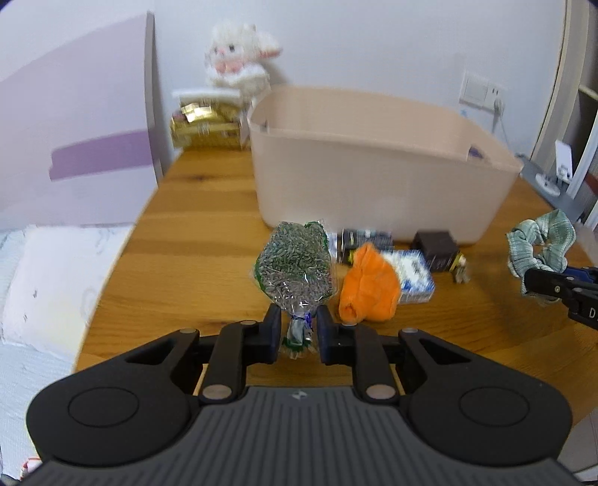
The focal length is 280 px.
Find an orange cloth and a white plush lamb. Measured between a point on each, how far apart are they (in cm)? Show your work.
Orange cloth: pixel (370, 291), depth ≈ 21.2 cm
White plush lamb: pixel (235, 53), depth ≈ 43.7 cm
Offset in the image plane ≈ 44.1 cm
Depth offset = 43.7 − 21.2 = 22.5 cm
Straight-line distance = √(offset in the image plane² + depth offset²) = √(44.1² + 22.5²) = 49.5 cm
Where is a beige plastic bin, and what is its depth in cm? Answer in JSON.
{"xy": [347, 159], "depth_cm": 22.0}
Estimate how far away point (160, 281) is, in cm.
24.6
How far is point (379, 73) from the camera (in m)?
0.571
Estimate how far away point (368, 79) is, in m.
0.583
